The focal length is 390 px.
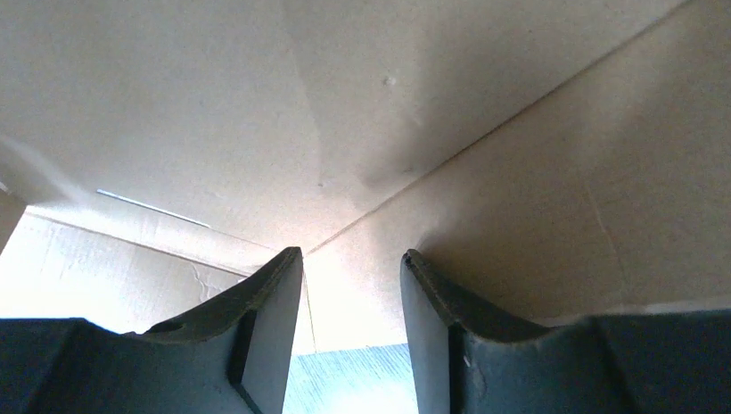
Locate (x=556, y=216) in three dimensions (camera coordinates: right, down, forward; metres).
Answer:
(0.050, 0.002, 0.102)

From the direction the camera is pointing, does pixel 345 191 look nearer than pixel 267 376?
No

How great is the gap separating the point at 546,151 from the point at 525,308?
0.045 meters

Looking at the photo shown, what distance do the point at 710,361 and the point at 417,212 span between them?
0.360 ft

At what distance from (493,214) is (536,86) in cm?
3.8

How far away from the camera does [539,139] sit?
103 mm

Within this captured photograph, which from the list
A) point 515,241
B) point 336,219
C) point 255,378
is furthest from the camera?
point 336,219

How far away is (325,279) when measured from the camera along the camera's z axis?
0.634ft

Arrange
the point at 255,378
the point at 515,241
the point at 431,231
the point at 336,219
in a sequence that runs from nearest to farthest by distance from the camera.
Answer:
the point at 255,378 < the point at 515,241 < the point at 431,231 < the point at 336,219

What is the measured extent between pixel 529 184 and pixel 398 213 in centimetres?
5.4

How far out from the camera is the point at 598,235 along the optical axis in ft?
0.311

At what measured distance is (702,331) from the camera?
34 millimetres

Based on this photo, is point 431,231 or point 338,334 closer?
point 431,231

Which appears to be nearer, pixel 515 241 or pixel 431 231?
pixel 515 241

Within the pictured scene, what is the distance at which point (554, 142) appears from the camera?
0.100 m

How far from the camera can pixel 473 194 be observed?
0.396ft

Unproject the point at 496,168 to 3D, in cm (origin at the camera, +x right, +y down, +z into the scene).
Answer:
(3.8, -1.1, 11.4)

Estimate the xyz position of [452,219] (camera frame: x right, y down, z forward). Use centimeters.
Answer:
(2.9, 0.4, 12.8)

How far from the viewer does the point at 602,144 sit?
9.2 cm

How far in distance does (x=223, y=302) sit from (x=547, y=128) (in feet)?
0.304

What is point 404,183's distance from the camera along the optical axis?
142mm

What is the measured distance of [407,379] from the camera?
0.519 ft

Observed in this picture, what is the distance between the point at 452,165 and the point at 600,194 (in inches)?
1.75
